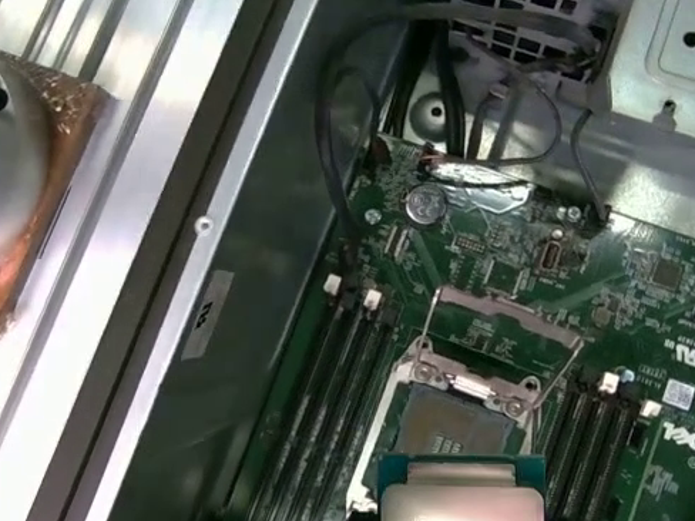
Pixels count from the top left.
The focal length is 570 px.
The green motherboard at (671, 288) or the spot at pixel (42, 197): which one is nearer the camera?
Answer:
The green motherboard at (671, 288)
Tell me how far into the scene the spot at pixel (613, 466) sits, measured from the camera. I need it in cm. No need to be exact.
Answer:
25 centimeters
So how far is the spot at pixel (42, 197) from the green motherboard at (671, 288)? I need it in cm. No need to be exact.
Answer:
34 centimeters
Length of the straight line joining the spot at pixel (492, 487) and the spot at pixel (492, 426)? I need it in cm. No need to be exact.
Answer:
12 centimeters
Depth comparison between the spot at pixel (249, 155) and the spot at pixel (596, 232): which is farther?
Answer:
The spot at pixel (596, 232)
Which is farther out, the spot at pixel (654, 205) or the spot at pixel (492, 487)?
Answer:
The spot at pixel (654, 205)
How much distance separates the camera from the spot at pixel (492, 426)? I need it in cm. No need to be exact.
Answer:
27 centimeters
